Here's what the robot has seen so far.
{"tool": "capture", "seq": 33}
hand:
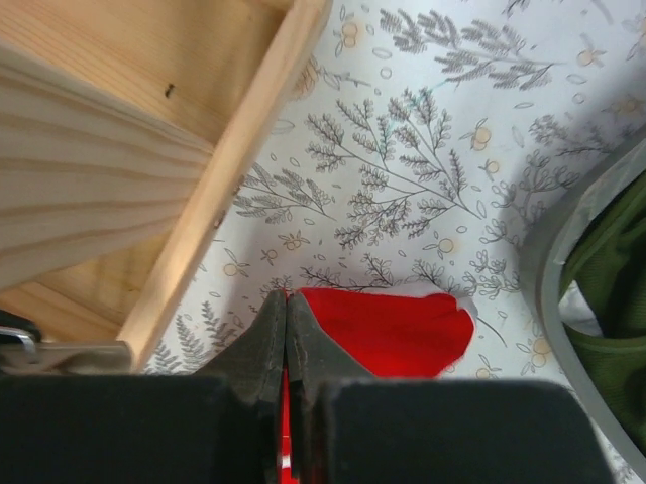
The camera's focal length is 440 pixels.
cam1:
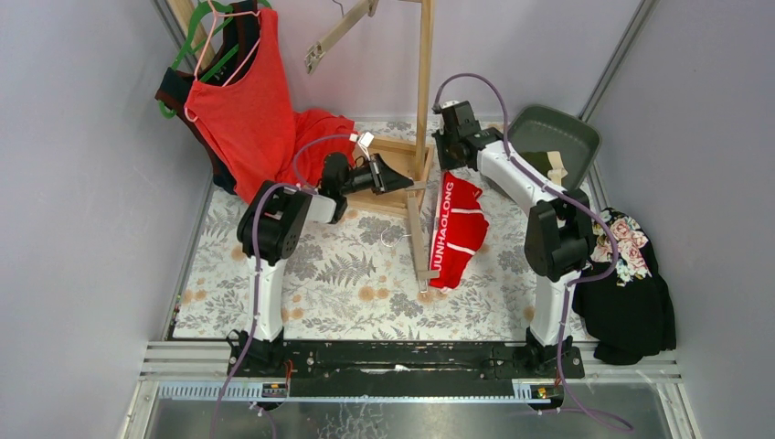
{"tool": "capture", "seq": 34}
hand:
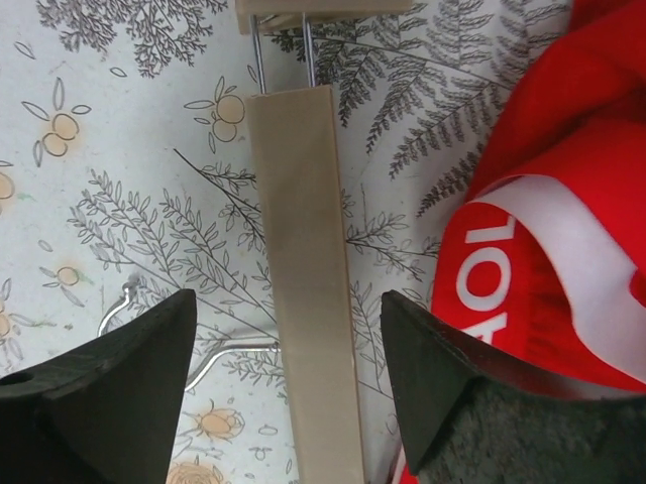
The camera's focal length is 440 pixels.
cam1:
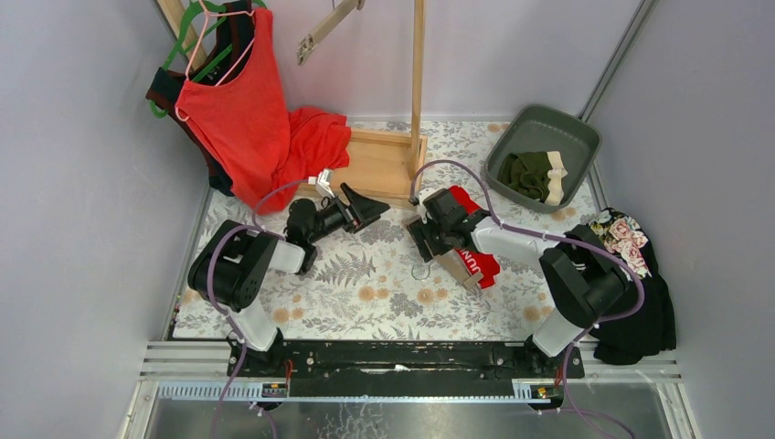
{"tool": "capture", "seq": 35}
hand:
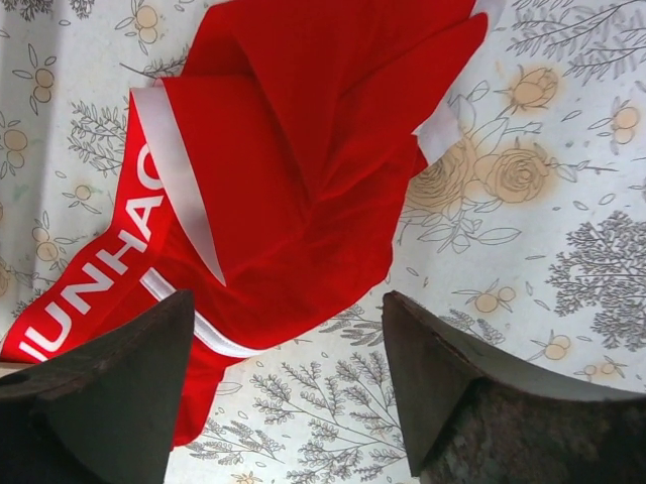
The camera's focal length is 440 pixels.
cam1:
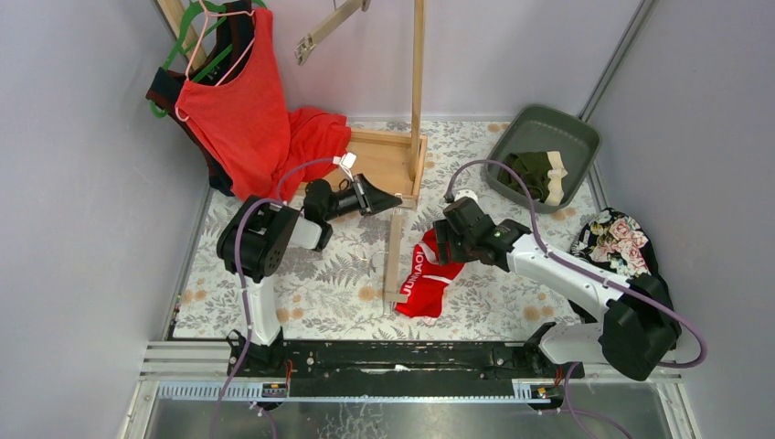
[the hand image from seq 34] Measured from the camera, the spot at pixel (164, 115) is 0.152 m away.
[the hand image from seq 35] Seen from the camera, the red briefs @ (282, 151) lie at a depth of 0.173 m.
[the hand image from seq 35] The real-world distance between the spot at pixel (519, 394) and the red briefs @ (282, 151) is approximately 0.131 m.
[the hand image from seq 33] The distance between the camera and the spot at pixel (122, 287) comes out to 0.261 m.
